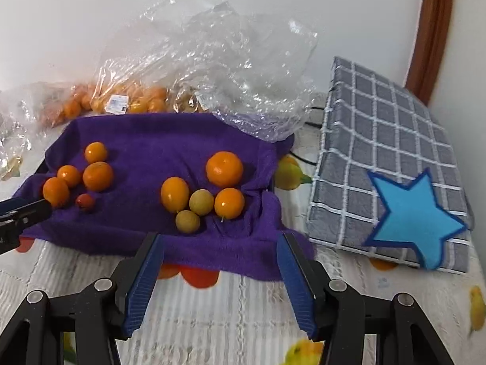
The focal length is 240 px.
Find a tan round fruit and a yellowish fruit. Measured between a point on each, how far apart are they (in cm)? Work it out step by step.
Tan round fruit: at (188, 223), depth ≈ 24.1 cm
Yellowish fruit: at (201, 201), depth ≈ 25.2 cm
Gap in the image plane ≈ 2.4 cm
Depth gap = 25.2 − 24.1 = 1.1 cm
Total distance = √(gap in the image plane² + depth gap²) = √(2.4² + 1.1²) = 2.6 cm
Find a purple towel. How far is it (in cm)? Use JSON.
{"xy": [150, 147], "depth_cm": 35.3}
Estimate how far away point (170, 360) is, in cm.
16.3
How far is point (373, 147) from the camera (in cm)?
29.1
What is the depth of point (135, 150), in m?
0.35
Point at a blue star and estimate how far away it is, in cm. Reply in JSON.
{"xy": [414, 221], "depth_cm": 21.6}
